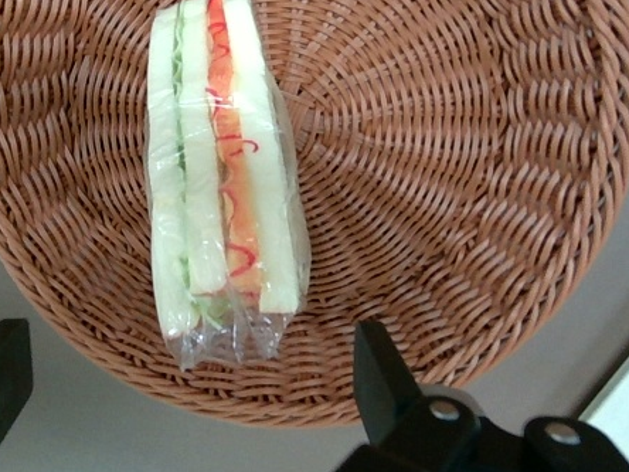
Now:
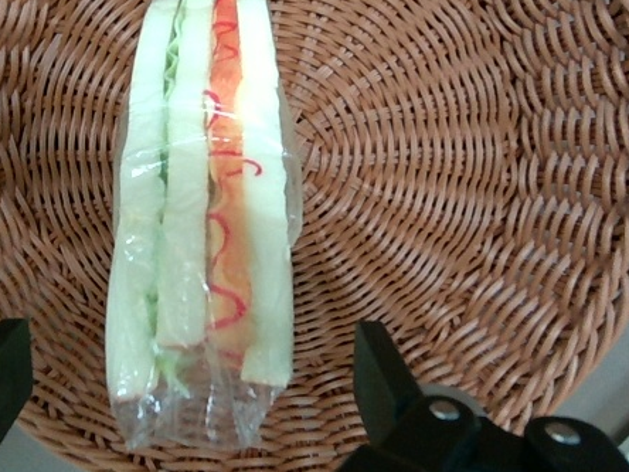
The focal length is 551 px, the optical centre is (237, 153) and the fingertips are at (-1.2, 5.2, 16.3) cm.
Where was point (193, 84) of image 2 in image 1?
[196, 84]
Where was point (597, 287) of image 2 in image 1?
[582, 196]
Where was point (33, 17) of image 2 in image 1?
[63, 46]
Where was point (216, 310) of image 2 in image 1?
[232, 262]
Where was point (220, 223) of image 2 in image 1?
[228, 195]
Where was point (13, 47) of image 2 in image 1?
[52, 74]
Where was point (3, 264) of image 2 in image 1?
[78, 251]
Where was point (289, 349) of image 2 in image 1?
[297, 284]
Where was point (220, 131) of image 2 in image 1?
[222, 120]
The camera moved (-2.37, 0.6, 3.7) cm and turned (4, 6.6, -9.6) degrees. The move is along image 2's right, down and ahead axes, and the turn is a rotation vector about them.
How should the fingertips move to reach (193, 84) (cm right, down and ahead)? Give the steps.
Match in image 1: (196, 84)
Lens distortion: small
With the camera's turn undone = (196, 84) rotated by (-4, -6.6, 9.6) degrees = (141, 111)
Shift in x = 141 - 193 = -52 px
Pixels from centre = 141 - 237 = -96 px
Depth = (focal length * move right - pixels from centre * move ahead) / shift = (551 * (-2.37) - (-96) * 3.7) / (-52) = (-1305.87 - (-355.2)) / (-52) = -950.67 / (-52) = 18.3 cm
Right of the camera = (x - centre x) * depth / focal length = (193 - 237) * 18.3 / 551 = -1.5 cm
Down from the camera = (y - centre y) * depth / focal length = (84 - 153) * 18.3 / 551 = -2.3 cm
Offset = (right, down, depth) - fingertips = (-1.5, -2.3, 18.3) - (-1.2, 5.2, 16.3) = (-0.3, -7.5, 2.0) cm
Between the fingers? no
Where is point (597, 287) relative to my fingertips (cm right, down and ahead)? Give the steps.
Match in image 1: (582, 196)
Lens distortion: small
With the camera's turn undone = (582, 196) rotated by (-4, -6.6, 9.6) degrees = (488, 280)
Shift in x = 488 - 597 = -109 px
Pixels from centre = 488 - 237 = 251 px
Depth = (focal length * move right - pixels from centre * move ahead) / shift = (551 * (-2.37) - 251 * 3.7) / (-109) = (-1305.87 - 928.7) / (-109) = -2234.57 / (-109) = 20.5 cm
Right of the camera = (x - centre x) * depth / focal length = (597 - 237) * 20.5 / 551 = 13.4 cm
Down from the camera = (y - centre y) * depth / focal length = (287 - 153) * 20.5 / 551 = 5.0 cm
Offset = (right, down, depth) - fingertips = (13.4, 5.0, 20.5) - (-1.2, 5.2, 16.3) = (14.6, -0.2, 4.2) cm
Between the fingers? no
